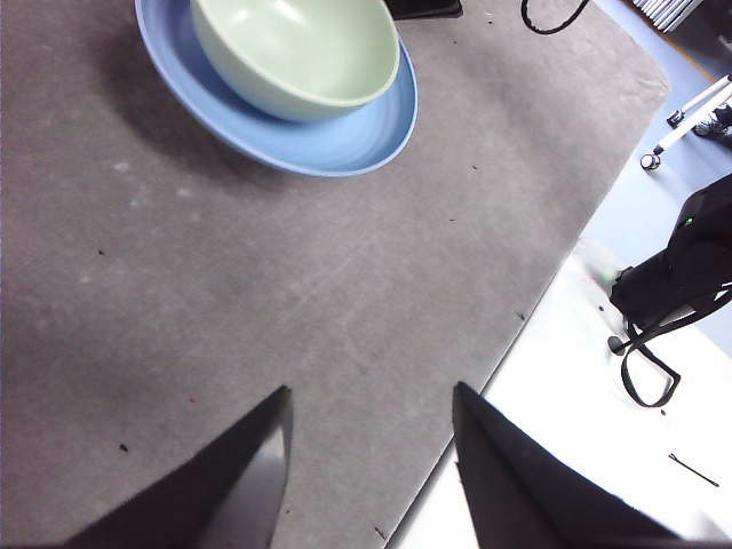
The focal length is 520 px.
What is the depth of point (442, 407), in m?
0.38
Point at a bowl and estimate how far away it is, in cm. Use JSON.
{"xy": [305, 60], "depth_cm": 43.6}
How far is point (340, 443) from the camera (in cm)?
33.8
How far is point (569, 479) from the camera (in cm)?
7.9
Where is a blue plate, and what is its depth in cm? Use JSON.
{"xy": [355, 143], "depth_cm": 42.5}
